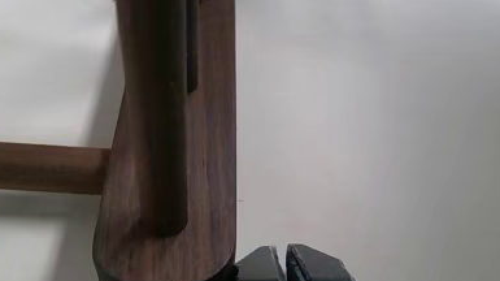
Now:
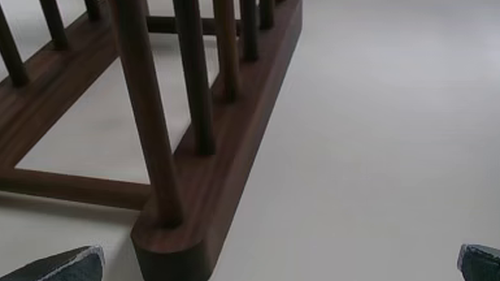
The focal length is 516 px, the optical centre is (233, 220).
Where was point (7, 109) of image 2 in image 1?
out of view
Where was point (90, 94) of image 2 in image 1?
out of view
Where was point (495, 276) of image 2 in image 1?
on the gripper
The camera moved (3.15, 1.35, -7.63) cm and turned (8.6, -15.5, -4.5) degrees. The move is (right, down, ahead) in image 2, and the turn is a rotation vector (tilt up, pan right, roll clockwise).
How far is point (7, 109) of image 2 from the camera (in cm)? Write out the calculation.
Match in image 1: out of view, so can't triangulate
Estimated depth ≈ 23.1 cm
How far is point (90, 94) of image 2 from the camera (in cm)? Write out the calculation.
Match in image 1: out of view, so can't triangulate
Estimated depth ≈ 26.7 cm
